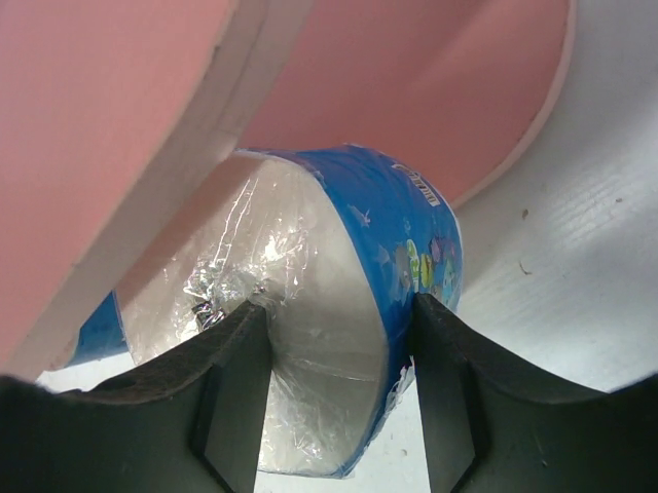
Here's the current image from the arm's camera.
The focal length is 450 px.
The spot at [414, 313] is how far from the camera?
Estimated at 5.1 in.
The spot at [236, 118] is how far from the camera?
Estimated at 3.5 in.
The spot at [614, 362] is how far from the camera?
Estimated at 8.0 in.
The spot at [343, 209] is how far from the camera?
Estimated at 4.8 in.
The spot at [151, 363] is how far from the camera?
Estimated at 3.4 in.
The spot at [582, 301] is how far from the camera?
Estimated at 8.3 in.
